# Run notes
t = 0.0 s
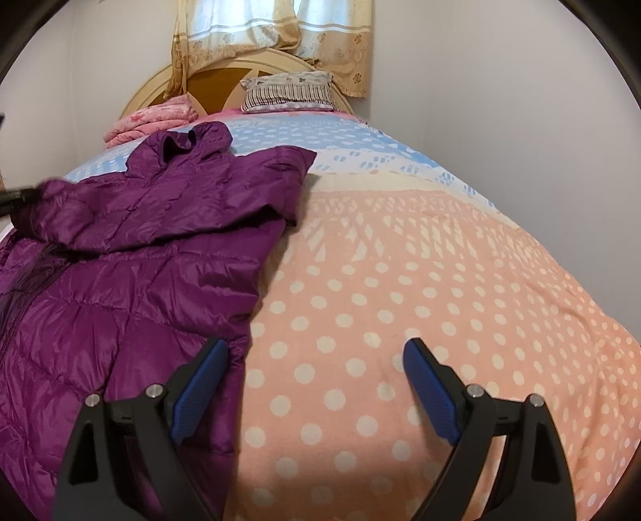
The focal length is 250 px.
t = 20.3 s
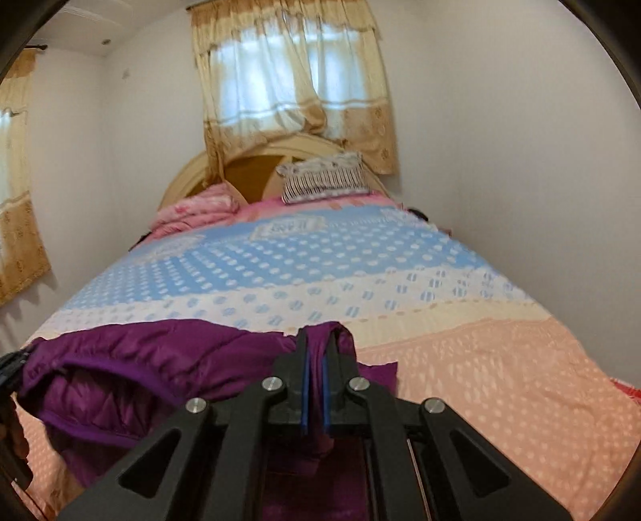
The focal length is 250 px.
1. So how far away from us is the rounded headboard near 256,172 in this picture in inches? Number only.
65.5
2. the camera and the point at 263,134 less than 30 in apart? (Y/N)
N
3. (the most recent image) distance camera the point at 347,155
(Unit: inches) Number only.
61.8
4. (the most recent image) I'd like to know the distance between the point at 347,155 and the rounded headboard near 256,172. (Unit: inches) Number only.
26.2
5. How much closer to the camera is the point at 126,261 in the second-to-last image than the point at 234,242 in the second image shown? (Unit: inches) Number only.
30.1
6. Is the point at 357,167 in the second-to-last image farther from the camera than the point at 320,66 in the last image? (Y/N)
N
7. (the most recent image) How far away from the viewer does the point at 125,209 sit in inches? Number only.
68.9
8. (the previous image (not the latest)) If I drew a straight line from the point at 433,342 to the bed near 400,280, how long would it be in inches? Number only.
2.1
